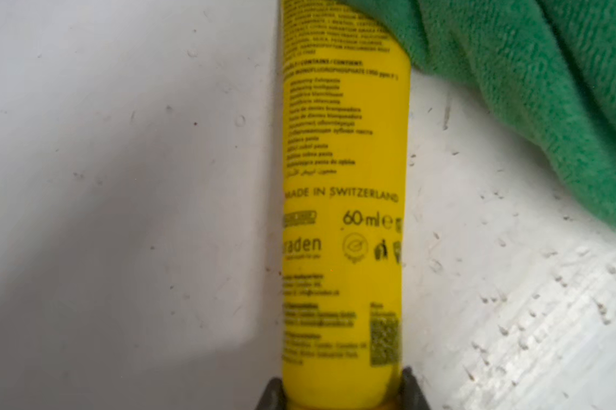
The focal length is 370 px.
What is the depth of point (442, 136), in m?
0.11
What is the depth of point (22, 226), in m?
0.12
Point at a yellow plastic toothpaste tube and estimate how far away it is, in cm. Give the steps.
Location: (346, 64)
Opposite edges: (283, 242), (402, 241)
Apparent size = √((402 − 283)² + (242 − 241)²) = 119 px
Actual size ≈ 3.0 cm
Distance = focal length × actual size ÷ apparent size = 370 × 3.0 ÷ 119 = 9.3 cm
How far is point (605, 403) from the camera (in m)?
0.10
